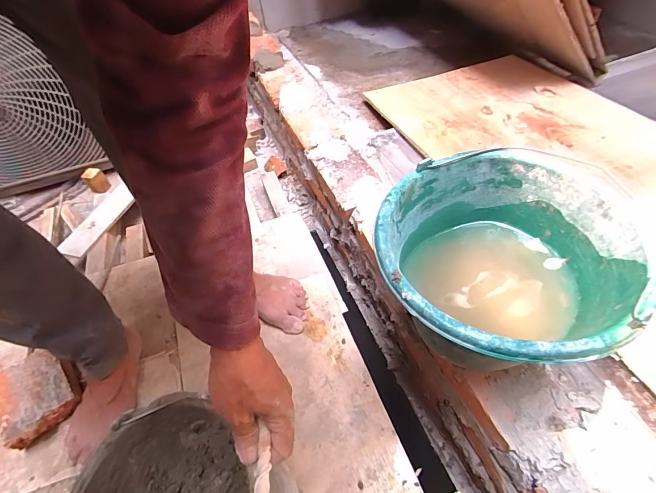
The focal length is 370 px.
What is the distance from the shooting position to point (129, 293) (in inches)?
29.70

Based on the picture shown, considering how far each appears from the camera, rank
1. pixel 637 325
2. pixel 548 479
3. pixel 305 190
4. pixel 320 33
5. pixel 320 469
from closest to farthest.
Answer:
pixel 637 325, pixel 548 479, pixel 320 469, pixel 305 190, pixel 320 33

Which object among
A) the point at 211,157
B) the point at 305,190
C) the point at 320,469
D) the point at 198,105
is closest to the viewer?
the point at 198,105

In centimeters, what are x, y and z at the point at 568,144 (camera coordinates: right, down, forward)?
(49.6, -21.0, 75.7)

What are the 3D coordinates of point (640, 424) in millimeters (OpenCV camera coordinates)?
(400, 228, 466)

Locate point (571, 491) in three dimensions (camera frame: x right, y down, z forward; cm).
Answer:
(25.3, 25.5, 38.0)

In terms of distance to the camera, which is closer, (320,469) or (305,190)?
(320,469)

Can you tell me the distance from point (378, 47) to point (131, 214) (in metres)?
0.94

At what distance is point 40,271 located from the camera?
0.45 metres

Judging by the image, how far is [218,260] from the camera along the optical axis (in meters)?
0.29

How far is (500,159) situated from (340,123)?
0.59 metres

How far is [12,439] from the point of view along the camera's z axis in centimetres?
53.1

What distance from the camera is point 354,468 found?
1.732 feet

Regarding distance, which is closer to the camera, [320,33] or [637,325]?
[637,325]

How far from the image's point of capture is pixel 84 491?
0.41 meters

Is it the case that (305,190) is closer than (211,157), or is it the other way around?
(211,157)

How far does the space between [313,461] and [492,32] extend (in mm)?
1327

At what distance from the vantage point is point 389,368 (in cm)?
69.4

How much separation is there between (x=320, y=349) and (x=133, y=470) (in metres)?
0.31

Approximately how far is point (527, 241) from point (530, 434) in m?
0.24

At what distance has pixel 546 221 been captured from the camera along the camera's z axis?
1.535ft

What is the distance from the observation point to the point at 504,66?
1.04 meters

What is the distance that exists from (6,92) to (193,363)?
0.77m
